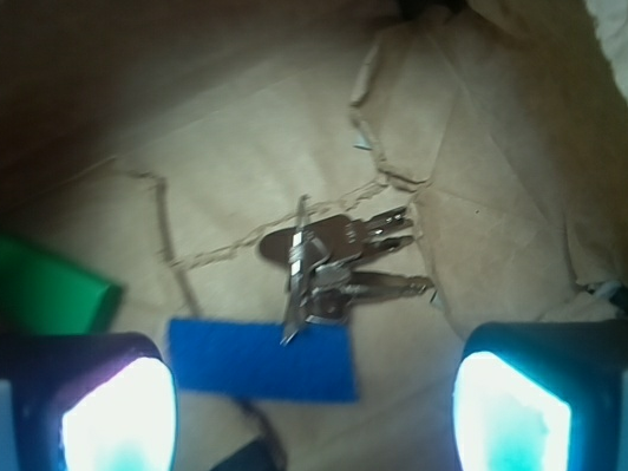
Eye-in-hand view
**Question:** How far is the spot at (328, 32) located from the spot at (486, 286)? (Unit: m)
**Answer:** They're about 0.14 m apart.

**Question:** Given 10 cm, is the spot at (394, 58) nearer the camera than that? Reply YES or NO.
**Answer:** NO

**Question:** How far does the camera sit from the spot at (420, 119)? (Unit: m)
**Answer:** Looks like 0.18 m.

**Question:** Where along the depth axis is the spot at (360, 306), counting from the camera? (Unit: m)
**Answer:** 0.17 m from the camera.

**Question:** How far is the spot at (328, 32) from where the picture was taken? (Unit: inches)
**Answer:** Looks like 7 in.

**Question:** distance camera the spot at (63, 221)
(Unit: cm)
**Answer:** It's 17 cm away.

